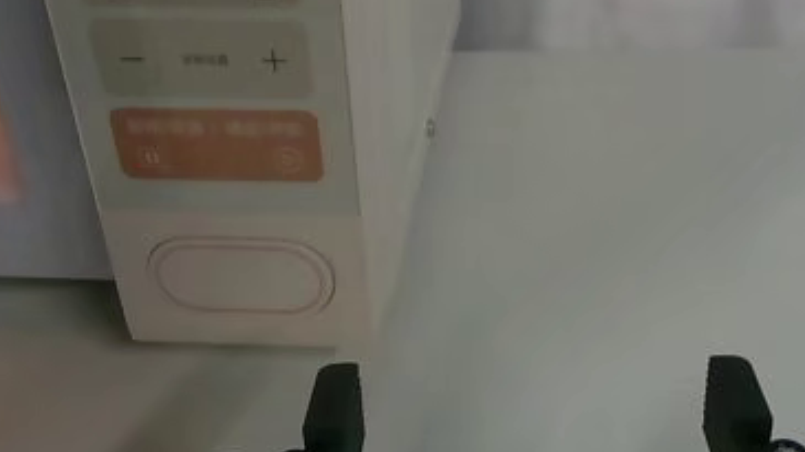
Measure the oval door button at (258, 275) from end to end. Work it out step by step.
Real size ≈ 5.6 cm
Endpoints: (150, 270), (333, 280)
Apparent size = √((333 − 150)² + (280 − 270)²) = 183 px
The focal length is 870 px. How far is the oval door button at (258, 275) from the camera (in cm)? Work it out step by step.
Distance = focal length × real size ÷ apparent size = 870 × 5.6 ÷ 183 = 26.6 cm
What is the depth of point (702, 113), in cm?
44.2
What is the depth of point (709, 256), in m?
0.339
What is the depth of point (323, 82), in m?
0.232
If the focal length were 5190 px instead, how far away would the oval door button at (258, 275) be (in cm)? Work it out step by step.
Distance = focal length × real size ÷ apparent size = 5190 × 5.6 ÷ 183 = 158.8 cm
